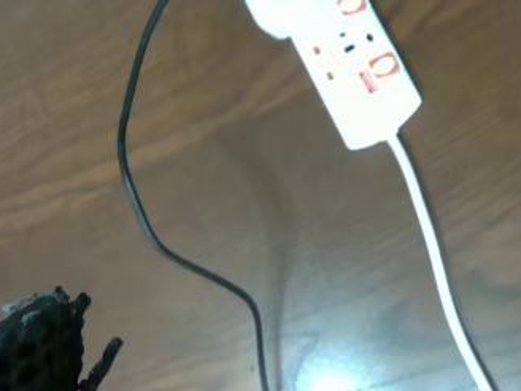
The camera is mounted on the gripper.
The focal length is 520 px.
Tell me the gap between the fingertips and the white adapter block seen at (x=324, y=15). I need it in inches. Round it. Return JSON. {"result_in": 12}
